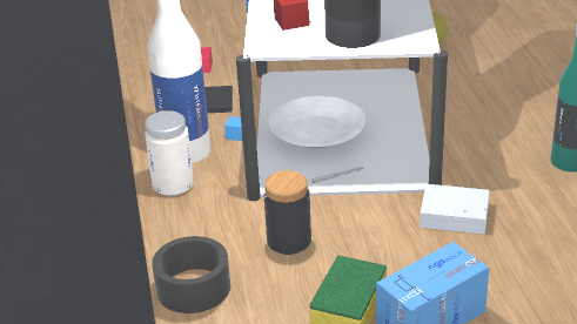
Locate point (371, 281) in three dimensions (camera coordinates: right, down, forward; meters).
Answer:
(0.104, 0.148, 1.304)

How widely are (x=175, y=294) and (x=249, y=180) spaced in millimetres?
246

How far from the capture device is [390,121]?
5.496 feet

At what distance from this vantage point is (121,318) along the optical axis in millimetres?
2438

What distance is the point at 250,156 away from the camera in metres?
1.479

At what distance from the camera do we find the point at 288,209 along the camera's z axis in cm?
136.9

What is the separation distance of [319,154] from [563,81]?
1.253 ft

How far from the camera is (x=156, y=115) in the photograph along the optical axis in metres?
1.509

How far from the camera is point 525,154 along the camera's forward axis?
5.219ft

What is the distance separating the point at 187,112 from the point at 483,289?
531 mm

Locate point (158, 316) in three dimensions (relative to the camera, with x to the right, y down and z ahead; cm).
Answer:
(-16.3, 19.4, 133.1)

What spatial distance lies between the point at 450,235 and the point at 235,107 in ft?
1.555

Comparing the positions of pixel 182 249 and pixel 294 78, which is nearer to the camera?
pixel 182 249

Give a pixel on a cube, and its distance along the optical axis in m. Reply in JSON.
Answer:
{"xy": [233, 128], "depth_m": 1.646}

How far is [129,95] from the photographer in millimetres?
1785

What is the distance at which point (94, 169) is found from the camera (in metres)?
2.944
